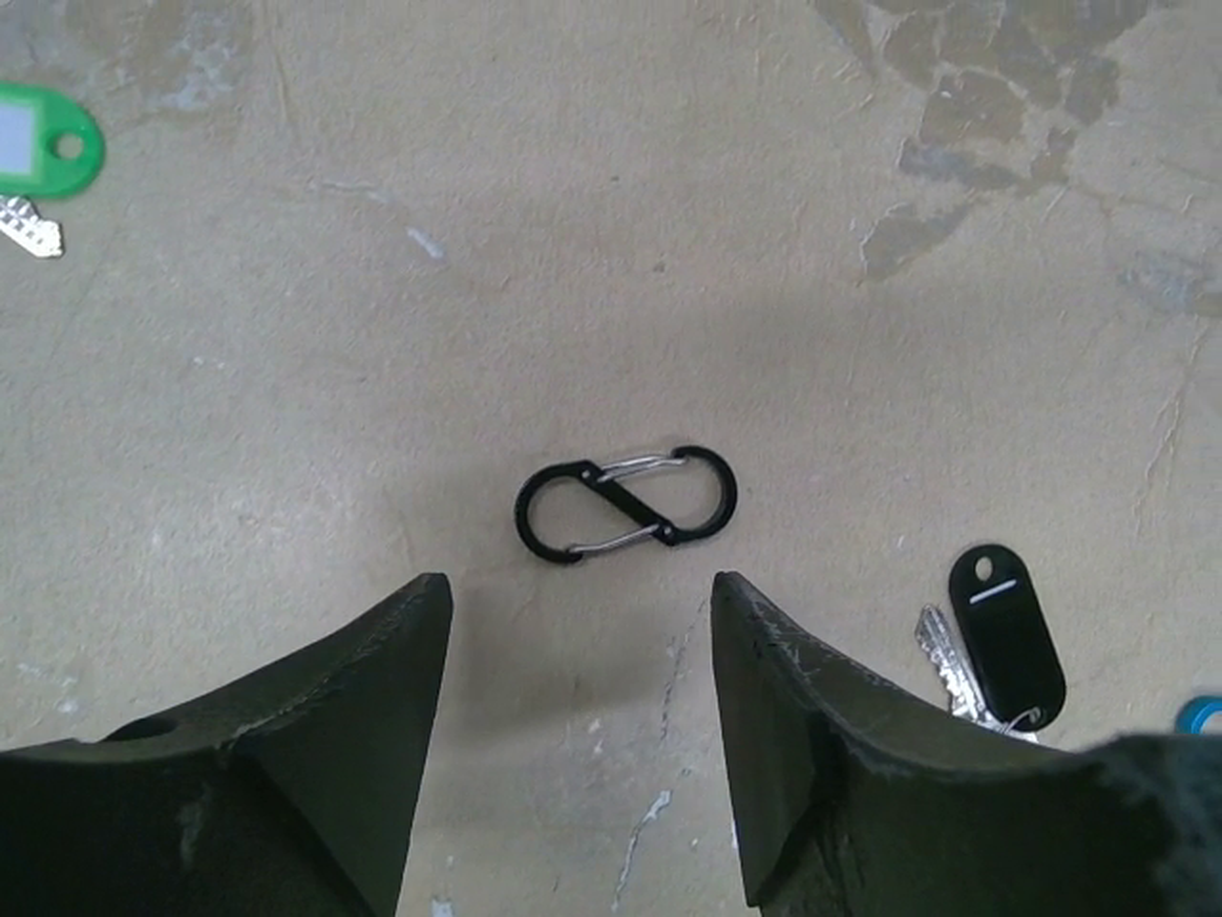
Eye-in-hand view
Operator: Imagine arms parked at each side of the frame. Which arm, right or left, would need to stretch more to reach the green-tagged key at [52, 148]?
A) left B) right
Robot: B) right
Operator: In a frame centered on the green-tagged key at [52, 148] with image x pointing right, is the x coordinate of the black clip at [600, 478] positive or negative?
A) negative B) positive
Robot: B) positive
